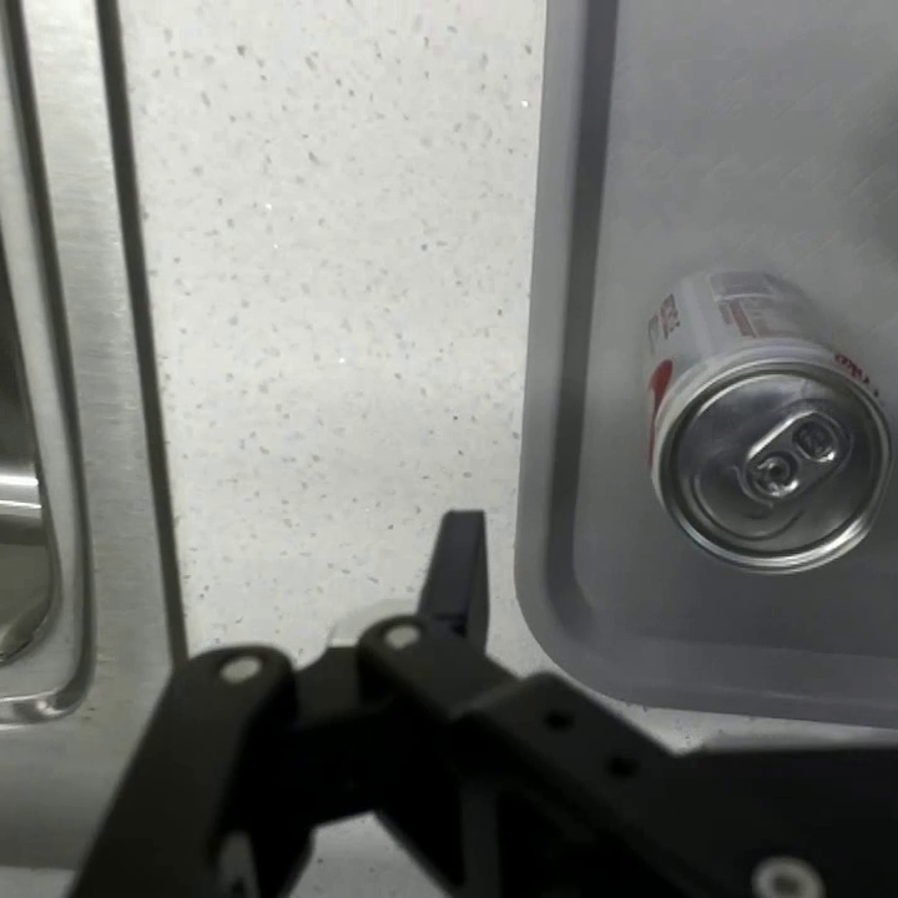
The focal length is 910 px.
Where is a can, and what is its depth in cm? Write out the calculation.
Pixel: (766, 428)
Edges: (649, 426), (883, 415)
Size in the image = √((883 − 649)² + (426 − 415)²) = 234 px
Physical size ≈ 5.2 cm
Depth = focal length × physical size ÷ size in the image = 910 × 5.2 ÷ 234 = 20.2 cm
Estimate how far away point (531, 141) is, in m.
0.290
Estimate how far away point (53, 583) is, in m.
0.355
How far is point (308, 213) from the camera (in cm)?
29.7
